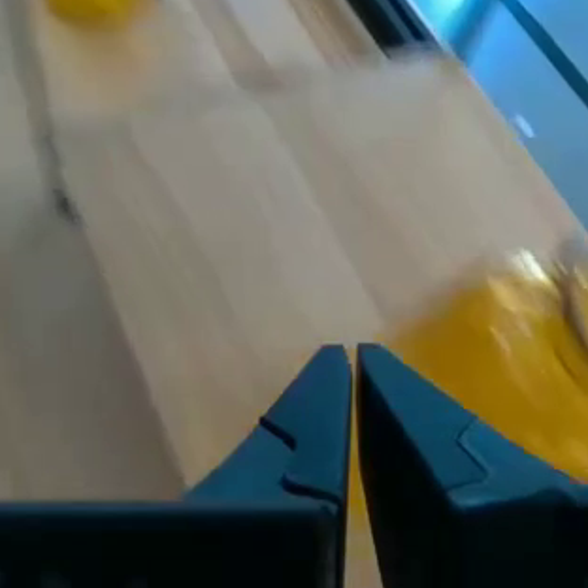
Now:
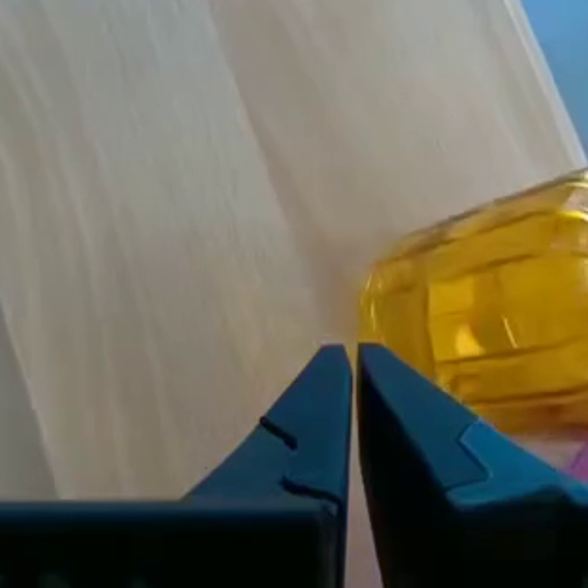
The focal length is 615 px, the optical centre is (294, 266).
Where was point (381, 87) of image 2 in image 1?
[456, 236]
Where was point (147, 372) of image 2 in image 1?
hidden
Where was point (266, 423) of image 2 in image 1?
on the gripper
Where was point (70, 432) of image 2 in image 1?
hidden
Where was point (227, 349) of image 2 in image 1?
hidden
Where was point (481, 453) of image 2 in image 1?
on the gripper
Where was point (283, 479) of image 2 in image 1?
on the gripper
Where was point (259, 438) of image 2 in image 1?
on the gripper
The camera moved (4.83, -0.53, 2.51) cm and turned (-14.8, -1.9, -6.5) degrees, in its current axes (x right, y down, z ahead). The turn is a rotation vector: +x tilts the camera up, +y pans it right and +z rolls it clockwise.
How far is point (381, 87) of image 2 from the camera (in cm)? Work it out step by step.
Match in image 1: (456, 236)
Lens distortion: small
Without the rotation = (456, 236) rotated by (14.8, 1.9, 6.5) degrees = (498, 92)
Disparity in x = 498 − 381 = 117 px
Pixels from centre = 498 − 294 = 204 px
Depth = (focal length × move right − pixels from centre × move ahead) / disparity = (615 × 4.83 − 204 × 2.51) / 117 = (2970.45 − 512.04) / 117 = 2458.41 / 117 = 21.0 cm
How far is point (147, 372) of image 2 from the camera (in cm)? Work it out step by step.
Match in image 1: hidden, so can't triangulate
Depth by eye ≈ 17.6 cm
